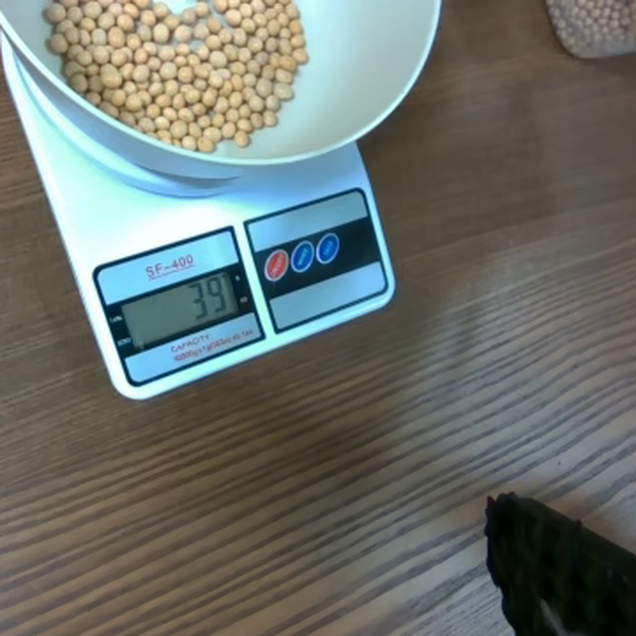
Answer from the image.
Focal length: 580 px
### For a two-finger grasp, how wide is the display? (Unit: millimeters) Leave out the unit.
20

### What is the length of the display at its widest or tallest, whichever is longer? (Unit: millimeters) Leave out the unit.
50

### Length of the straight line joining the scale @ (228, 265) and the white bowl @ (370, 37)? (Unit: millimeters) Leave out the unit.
112

